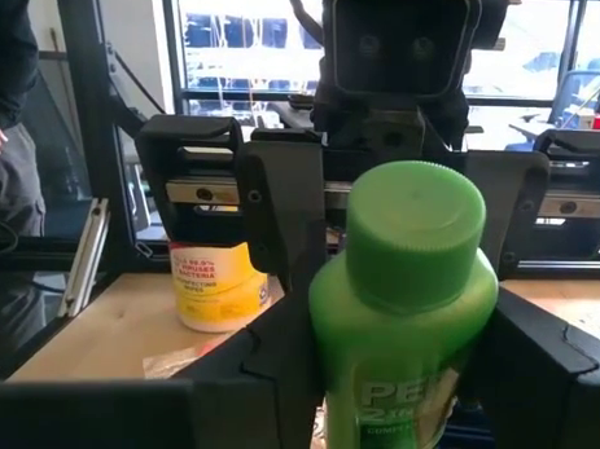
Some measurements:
Edge to edge, how wide is the cap, in m? A rough figure will do. Digits only.
0.02
Need depth of the cap from the camera. Answer in m. A rough figure will do. Digits only.
0.07
depth from camera for the green bottle
Answer in m. A rough figure will do. Digits only.
0.07
